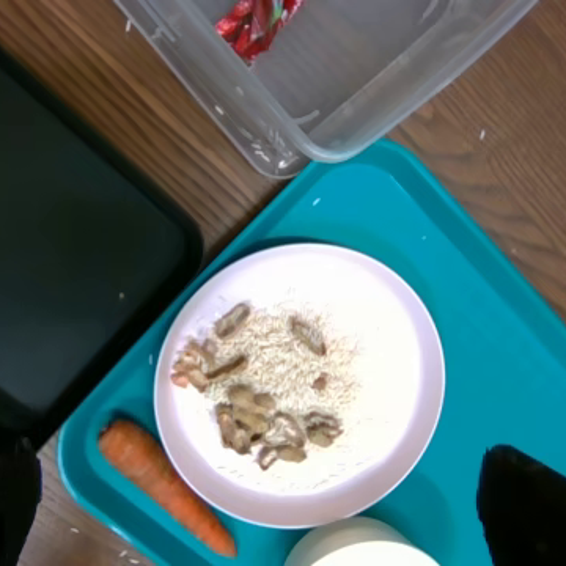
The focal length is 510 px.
Q1. For a two-finger grasp, how wide is the white bowl located at (313, 274)? (Unit: inches) A rough figure will do.
A1. It measures about 7 inches.

Q2. Compute the norm of the vector from the white bowl located at (313, 274) to the teal tray located at (533, 398). (Unit: inches) A rough figure will do.
A2. Estimated: 8 inches.

